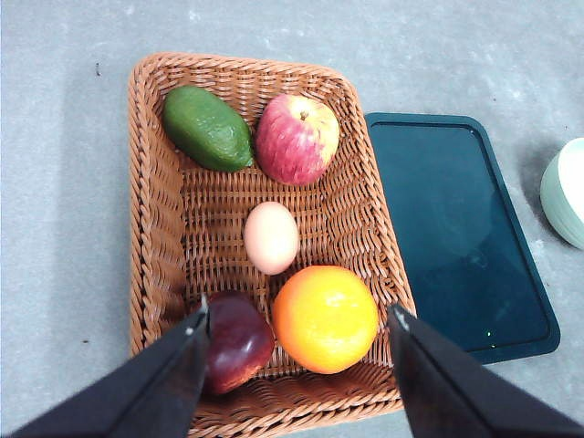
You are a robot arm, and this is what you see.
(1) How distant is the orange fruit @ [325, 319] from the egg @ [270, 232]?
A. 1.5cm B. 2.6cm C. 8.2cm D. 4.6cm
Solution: C
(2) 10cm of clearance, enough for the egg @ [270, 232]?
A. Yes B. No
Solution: A
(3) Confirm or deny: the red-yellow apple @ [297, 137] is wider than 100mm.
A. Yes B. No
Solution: B
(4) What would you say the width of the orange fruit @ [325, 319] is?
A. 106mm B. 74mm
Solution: B
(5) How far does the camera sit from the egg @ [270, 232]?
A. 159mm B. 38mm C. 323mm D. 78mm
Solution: C
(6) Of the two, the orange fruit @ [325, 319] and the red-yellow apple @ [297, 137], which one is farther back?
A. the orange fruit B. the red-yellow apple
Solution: B
